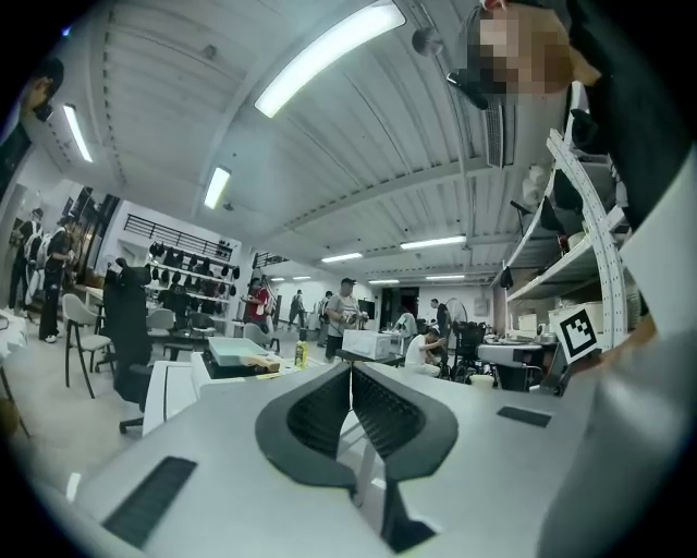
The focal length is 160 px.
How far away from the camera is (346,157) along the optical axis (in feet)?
5.620

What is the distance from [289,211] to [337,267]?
7.678ft

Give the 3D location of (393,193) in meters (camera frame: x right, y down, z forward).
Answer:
(0.603, -1.167, 1.981)

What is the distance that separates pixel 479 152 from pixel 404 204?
1.292 m

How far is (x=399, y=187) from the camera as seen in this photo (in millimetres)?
1886

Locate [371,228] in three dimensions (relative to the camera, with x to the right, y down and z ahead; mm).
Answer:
(482, -1077, 3197)

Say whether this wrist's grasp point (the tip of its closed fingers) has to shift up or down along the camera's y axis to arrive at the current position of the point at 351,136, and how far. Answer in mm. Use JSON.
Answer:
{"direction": "up", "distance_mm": 1611}

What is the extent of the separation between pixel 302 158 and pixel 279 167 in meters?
0.377

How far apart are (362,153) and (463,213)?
74.46 inches

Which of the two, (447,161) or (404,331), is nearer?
(447,161)

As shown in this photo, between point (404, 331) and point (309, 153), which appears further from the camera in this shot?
point (404, 331)

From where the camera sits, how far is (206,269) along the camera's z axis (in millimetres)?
2711

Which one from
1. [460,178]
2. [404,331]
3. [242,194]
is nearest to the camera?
[460,178]

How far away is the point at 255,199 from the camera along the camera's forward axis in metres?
2.562

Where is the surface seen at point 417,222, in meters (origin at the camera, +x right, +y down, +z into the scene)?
(1.274, -1.082, 2.792)

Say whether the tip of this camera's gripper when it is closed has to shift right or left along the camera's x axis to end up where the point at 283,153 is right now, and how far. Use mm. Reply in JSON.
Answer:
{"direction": "left", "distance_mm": 797}

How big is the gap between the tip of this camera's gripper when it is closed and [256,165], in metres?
2.691

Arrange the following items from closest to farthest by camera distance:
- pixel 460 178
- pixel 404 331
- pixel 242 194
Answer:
1. pixel 460 178
2. pixel 242 194
3. pixel 404 331

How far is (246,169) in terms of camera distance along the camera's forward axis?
1878mm

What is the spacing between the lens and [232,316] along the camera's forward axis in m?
3.247

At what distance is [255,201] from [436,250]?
394.6cm

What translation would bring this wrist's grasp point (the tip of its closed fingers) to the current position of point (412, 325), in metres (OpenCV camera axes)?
(1.432, 0.916, 3.390)

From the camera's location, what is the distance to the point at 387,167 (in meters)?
1.787

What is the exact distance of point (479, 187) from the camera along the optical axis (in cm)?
173.1

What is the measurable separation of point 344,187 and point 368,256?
7.346ft

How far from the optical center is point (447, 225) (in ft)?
8.818

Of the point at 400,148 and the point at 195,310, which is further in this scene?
the point at 195,310
